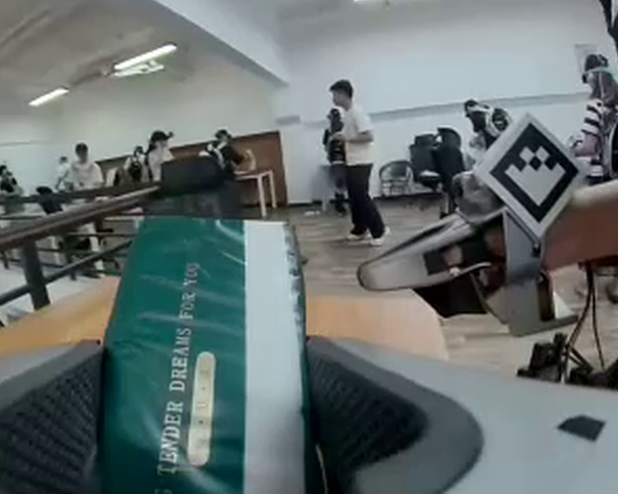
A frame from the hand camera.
Input: distance camera the point at (417, 149)
Reply in plain English.
Output: About 16.0 ft from the camera.
Input: distance camera the point at (466, 260)
Reply in plain English.
Output: About 0.8 ft from the camera.
Input: distance camera the point at (329, 26)
Reply in plain English.
Output: About 14.1 ft from the camera.
Input: distance camera the point at (118, 68)
Reply in plain English.
Output: About 11.7 ft from the camera.
